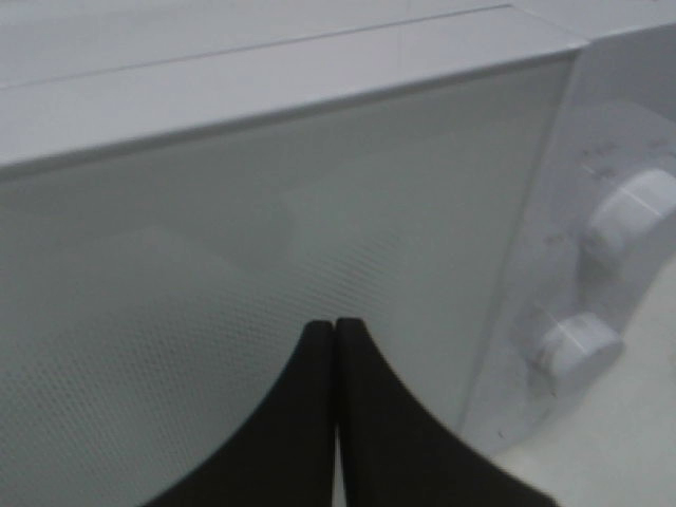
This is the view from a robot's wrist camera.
Depth estimate for the meshed door at [264, 211], please. (in inches) Reply in plain English.
Relative to the camera, the meshed door at [264, 211] sits at a depth of 4.6 inches.
Depth estimate for pixel [278, 72], please. (in inches) Reply in plain English.
Relative to the camera, pixel [278, 72] sits at a depth of 4.7 inches.
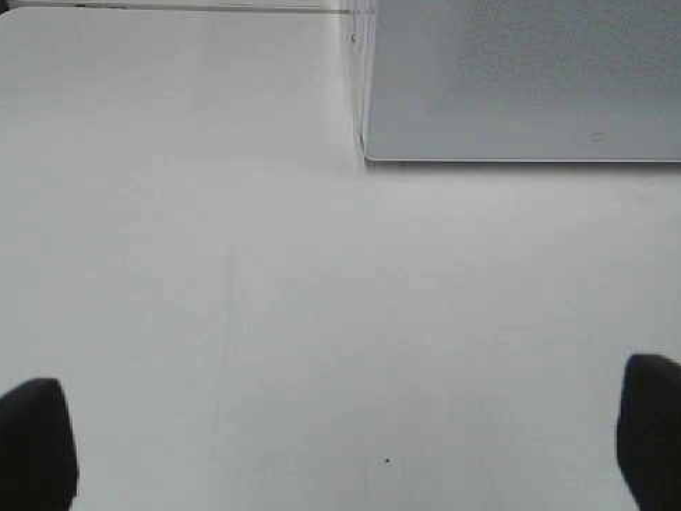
Depth estimate for pixel [468, 288], please. (in inches) Reply in plain English.
Relative to the camera, pixel [468, 288] sits at a depth of 18.3 inches.
Depth estimate for the table at [187, 222], please. (in inches) Reply in plain English.
Relative to the camera, the table at [187, 222] sits at a depth of 19.7 inches.
